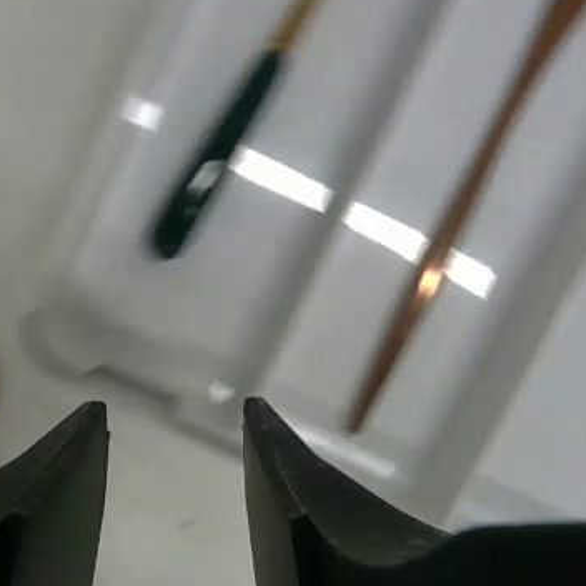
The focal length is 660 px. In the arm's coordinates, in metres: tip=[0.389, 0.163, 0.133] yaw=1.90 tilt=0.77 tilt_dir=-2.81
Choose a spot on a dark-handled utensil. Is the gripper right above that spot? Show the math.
Dark-handled utensil: pixel (197, 187)
Spot straight below the gripper: (186, 352)
Gap right in the picture: about 0.005 m
Gap up in the picture: about 0.060 m
Picture right, in the arm's axes = (cos(yaw), sin(yaw)) = (cos(1.90), sin(1.90)) = (-0.323, 0.946)
Picture up, in the arm's axes = (-sin(yaw), cos(yaw)) = (-0.946, -0.323)
Move = gap right * picture right + gap up * picture up = 0.005 * (-0.323, 0.946) + 0.060 * (-0.946, -0.323) = (-0.058, -0.015) m
New position = tip + move = (0.389, 0.163) + (-0.058, -0.015) = (0.331, 0.148) m
Length of the move = sqrt((-0.058)^2 + (-0.015)^2) = 0.060 m
Lined up (within 0.02 m)? 0.060 >= 0.02, so no
